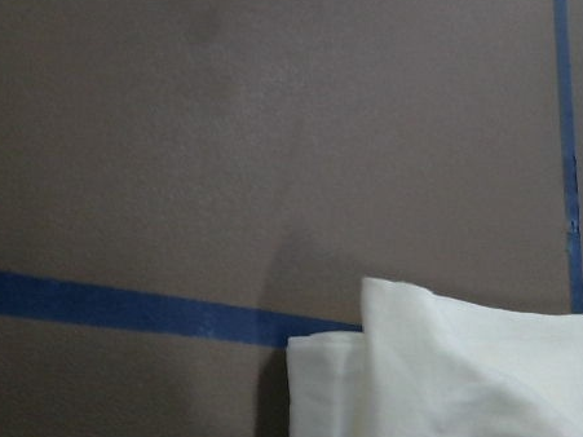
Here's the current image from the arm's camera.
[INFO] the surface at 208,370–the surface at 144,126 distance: 69 millimetres.
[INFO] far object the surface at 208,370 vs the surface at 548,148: The surface at 548,148.
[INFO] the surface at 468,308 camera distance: 211 millimetres.
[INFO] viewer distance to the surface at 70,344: 144 millimetres.
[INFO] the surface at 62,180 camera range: 151 millimetres.
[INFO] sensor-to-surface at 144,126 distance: 165 millimetres.
